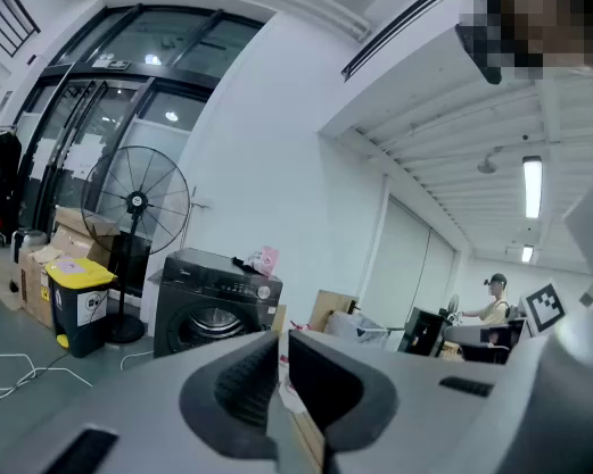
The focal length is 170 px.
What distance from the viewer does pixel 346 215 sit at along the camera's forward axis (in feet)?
6.596

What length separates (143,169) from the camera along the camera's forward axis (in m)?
1.109

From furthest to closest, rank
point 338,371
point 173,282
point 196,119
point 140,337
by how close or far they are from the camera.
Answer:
point 196,119 → point 140,337 → point 173,282 → point 338,371

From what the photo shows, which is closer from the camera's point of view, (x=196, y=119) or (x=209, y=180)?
(x=209, y=180)

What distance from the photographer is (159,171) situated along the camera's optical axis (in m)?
1.168

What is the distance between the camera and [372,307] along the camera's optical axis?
2.349 metres

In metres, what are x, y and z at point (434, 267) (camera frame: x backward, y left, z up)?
(-3.267, -3.072, -0.629)

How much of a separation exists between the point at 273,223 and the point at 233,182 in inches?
20.97

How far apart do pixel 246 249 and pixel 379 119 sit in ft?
6.627

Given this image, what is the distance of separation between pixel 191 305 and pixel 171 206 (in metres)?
0.953

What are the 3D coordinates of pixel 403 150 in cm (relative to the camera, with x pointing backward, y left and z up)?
(-198.4, -141.3, 114.8)

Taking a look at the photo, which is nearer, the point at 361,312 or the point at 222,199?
the point at 222,199

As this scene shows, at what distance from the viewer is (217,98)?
135.8 cm

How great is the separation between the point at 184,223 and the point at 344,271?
175.2 cm

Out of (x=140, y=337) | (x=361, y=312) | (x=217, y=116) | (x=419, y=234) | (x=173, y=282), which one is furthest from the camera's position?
(x=419, y=234)

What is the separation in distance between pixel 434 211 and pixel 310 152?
267.1 centimetres

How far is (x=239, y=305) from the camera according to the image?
780 mm

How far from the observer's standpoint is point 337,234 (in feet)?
6.408

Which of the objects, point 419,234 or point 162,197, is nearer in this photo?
point 162,197

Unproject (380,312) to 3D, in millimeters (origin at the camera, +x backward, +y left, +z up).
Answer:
(-2447, -1350, -1165)

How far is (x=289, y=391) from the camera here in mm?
951

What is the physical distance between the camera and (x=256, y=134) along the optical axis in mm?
1549

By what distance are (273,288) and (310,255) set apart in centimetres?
98.2
